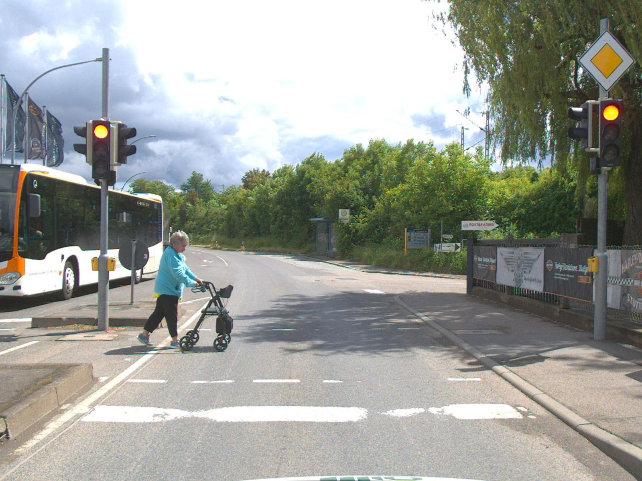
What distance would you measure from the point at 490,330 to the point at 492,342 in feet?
3.80

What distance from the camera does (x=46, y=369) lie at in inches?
260

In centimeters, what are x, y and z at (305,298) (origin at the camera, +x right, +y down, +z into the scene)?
(-38, 139, 1619)

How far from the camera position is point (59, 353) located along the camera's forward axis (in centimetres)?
844

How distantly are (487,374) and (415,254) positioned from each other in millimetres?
28089

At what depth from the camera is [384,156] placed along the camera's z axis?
49253 millimetres

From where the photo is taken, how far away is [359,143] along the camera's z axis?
5141 centimetres

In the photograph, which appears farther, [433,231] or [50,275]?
[433,231]

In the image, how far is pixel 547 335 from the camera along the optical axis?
9.57 meters

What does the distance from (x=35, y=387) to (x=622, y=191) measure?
762 inches

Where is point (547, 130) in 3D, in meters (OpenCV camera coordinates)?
(6.84, -3.18, 19.43)

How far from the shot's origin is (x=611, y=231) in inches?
848

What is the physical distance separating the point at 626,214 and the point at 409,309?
10.8 metres

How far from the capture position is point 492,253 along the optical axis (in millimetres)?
15533

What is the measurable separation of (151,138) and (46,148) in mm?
25587

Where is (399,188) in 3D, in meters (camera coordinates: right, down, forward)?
(4.51, -2.81, 36.83)

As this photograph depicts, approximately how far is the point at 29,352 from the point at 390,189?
113 feet

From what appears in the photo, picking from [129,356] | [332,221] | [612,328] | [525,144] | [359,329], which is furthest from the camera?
[332,221]

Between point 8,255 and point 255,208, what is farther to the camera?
point 255,208

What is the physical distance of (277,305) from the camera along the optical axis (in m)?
14.6

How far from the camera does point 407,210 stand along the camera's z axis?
41.3 metres

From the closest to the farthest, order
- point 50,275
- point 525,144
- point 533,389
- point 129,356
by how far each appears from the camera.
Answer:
point 533,389 < point 129,356 < point 50,275 < point 525,144

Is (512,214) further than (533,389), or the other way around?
(512,214)
